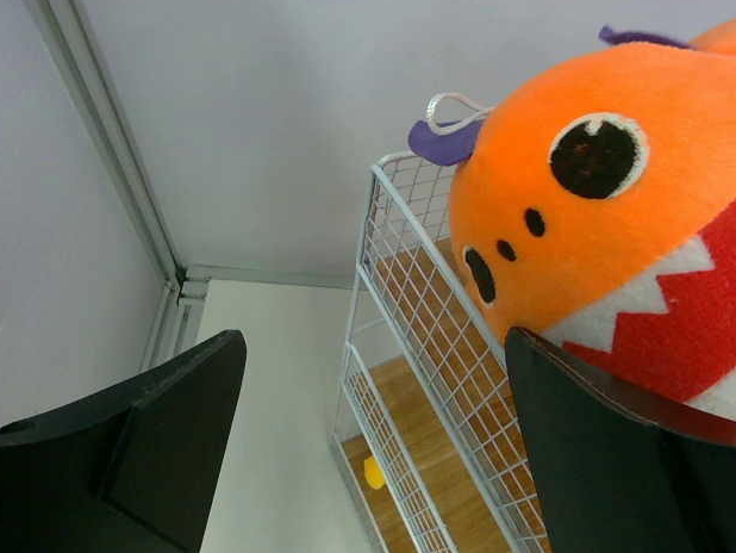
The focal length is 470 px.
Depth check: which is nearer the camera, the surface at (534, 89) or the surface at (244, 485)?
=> surface at (534, 89)
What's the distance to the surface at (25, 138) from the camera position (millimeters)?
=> 389
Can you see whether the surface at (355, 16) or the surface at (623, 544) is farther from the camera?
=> surface at (355, 16)
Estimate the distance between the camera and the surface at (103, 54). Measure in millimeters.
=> 442
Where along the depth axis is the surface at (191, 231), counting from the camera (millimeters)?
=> 666
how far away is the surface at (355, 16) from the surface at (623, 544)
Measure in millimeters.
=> 435
